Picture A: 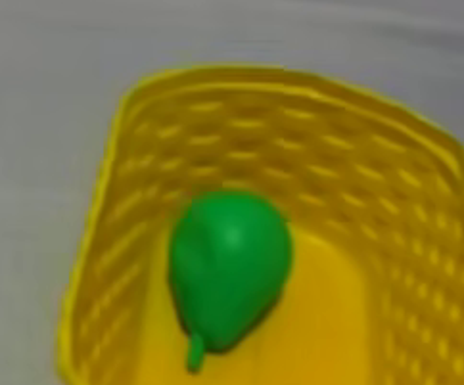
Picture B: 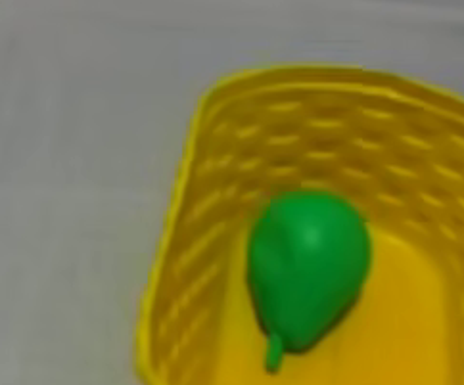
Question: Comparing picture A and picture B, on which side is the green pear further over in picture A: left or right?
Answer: Left.

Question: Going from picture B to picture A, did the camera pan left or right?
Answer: Right.

